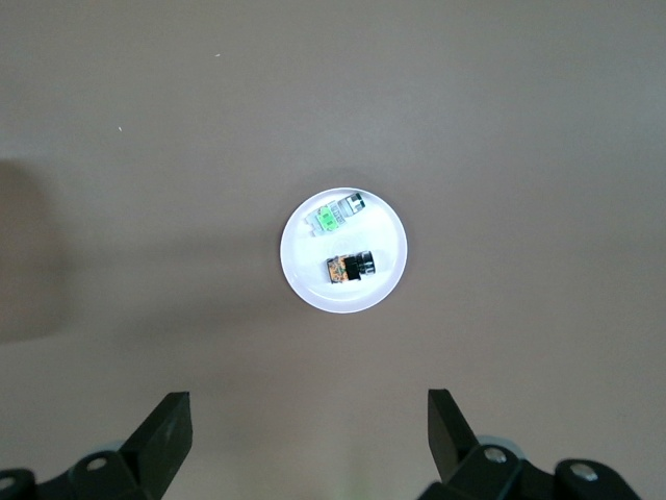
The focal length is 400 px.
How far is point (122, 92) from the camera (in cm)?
54.2
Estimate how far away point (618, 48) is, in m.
0.580
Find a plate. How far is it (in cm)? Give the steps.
Position in the image: (376, 229)
Edges: (299, 295), (388, 205)
Apparent size = sqrt((388 - 299)^2 + (295 - 205)^2) = 127 px
Physical size ≈ 18.6 cm
Depth = focal length * physical size / apparent size = 400 * 18.6 / 127 = 58.6 cm
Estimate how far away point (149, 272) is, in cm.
58.5
